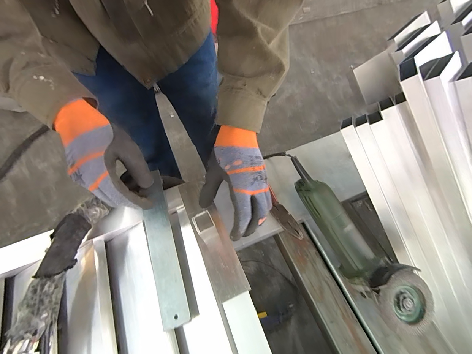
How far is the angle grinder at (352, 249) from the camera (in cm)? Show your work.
Endpoints: (290, 158), (433, 316)
True span ≈ 38.6 cm
Span in the image = √((433 - 290)² + (316 - 158)²) = 213 px
Focal length ≈ 220 px
Depth = focal length × true span / span in the image = 220 × 38.6 / 213 = 39.9 cm
